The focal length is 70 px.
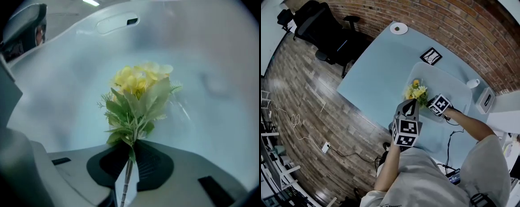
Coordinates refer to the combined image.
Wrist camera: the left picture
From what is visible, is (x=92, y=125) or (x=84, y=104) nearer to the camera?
(x=92, y=125)

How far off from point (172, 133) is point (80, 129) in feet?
1.003

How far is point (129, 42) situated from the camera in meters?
0.405

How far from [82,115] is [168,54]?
1.701 ft

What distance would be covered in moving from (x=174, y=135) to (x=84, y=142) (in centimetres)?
28.1

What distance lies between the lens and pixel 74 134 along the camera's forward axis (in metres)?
0.200

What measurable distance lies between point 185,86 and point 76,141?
17.77 inches

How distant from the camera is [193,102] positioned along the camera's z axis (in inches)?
7.31

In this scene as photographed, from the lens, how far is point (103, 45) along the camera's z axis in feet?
1.461

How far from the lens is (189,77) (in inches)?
8.55

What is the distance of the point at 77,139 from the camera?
18.3 cm

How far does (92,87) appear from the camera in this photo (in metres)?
0.300

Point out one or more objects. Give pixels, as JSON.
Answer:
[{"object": "basket wall", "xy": [214, 58]}, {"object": "flowers", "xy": [138, 98]}]

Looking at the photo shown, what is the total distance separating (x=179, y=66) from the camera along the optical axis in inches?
9.79

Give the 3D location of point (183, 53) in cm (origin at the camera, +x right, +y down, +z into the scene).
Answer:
(32.3, -31.2, 28.2)

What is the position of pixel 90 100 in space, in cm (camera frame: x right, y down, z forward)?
(-16.3, -1.2, 26.4)

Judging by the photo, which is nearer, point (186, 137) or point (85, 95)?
point (186, 137)
